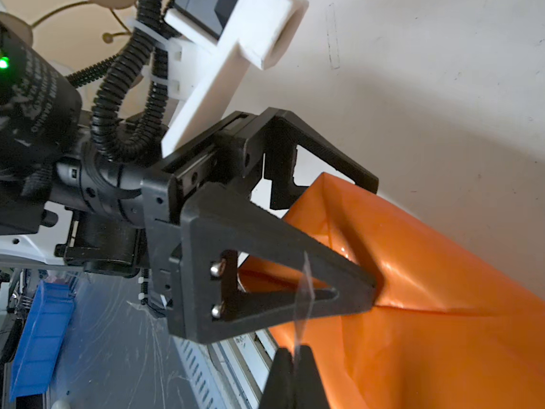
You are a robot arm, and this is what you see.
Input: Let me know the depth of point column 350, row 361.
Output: 13 centimetres
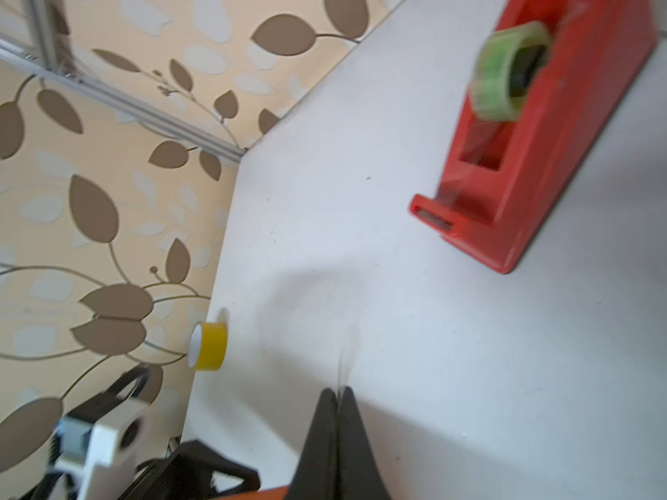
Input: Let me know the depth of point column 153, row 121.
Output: 72 centimetres
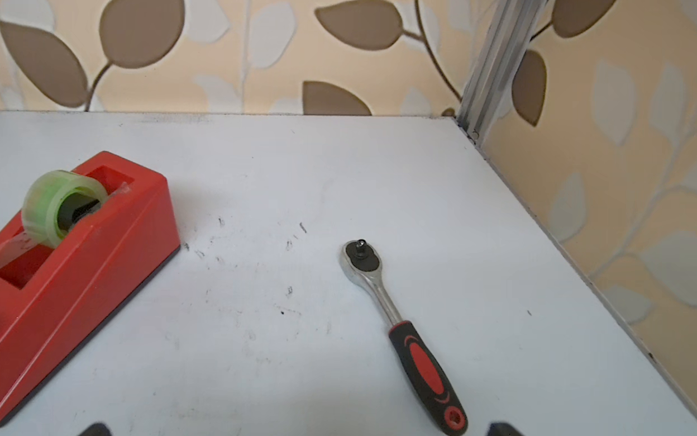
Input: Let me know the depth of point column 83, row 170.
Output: 23 centimetres
